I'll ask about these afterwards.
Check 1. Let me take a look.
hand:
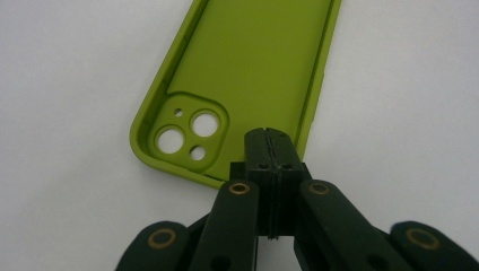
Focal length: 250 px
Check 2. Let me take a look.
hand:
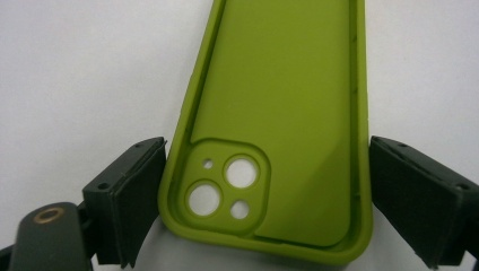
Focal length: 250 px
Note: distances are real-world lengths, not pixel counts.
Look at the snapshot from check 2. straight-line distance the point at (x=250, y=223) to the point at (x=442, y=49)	5.2 inches
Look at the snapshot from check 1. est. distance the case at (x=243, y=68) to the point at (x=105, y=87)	2.8 inches
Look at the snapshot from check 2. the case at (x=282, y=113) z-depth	3.9 inches
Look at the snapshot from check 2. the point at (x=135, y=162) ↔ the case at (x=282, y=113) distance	2.3 inches
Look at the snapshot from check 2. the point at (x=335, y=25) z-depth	4.5 inches
